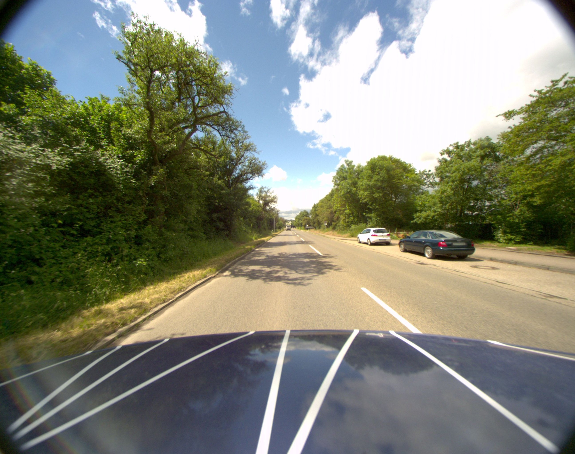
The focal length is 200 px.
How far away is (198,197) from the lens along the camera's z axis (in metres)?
10.3

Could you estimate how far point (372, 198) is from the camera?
29.3 m

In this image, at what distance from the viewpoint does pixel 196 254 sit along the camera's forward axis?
33.3ft

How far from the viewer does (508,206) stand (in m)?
18.8

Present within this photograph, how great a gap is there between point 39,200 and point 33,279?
8.82 feet

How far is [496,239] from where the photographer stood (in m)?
22.5

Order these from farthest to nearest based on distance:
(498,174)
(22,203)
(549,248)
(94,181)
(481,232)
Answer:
(481,232)
(498,174)
(549,248)
(94,181)
(22,203)

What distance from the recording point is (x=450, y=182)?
2128 centimetres

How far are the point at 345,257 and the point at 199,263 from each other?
291 inches

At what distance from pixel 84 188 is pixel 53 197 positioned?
0.84 m

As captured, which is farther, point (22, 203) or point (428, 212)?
point (428, 212)

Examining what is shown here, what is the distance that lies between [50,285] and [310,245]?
14142mm

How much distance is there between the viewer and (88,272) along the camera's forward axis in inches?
212

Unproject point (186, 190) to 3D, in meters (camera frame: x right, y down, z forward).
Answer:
(-5.04, -1.90, 9.95)

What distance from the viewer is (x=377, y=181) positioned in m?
25.7

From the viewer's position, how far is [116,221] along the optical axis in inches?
274

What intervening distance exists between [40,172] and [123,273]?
3.24 meters

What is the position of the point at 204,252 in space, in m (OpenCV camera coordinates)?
(-4.59, 1.27, 11.04)

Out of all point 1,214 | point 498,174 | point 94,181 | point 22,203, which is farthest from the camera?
point 498,174

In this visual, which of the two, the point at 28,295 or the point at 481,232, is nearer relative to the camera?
the point at 28,295

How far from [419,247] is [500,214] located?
15.6 metres

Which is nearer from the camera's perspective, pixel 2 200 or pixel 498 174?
pixel 2 200

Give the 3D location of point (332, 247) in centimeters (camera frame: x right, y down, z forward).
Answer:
(345, 143, 1574)
